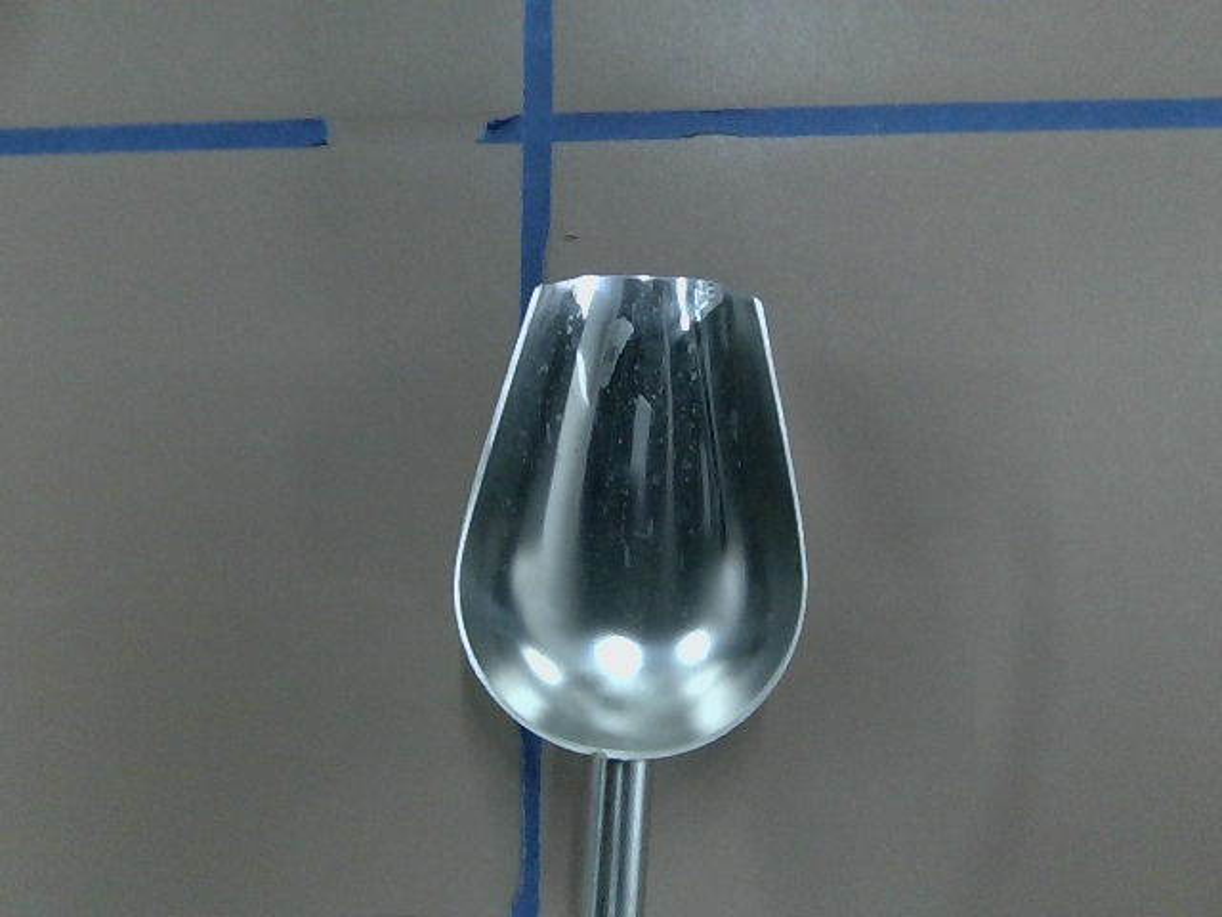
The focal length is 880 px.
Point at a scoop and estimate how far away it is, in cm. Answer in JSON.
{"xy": [631, 574], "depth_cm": 27.1}
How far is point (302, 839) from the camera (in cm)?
28.9
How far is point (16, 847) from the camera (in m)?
0.293
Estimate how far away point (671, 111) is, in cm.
29.4
